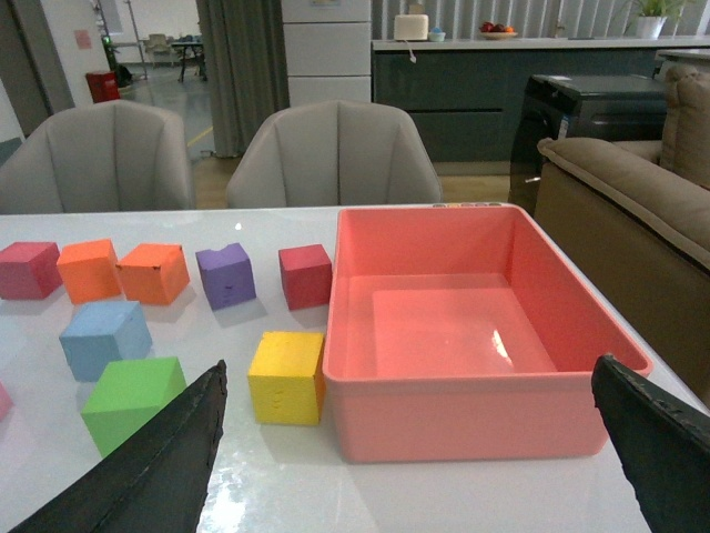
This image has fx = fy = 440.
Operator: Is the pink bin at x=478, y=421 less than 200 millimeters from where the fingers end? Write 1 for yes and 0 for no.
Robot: 0
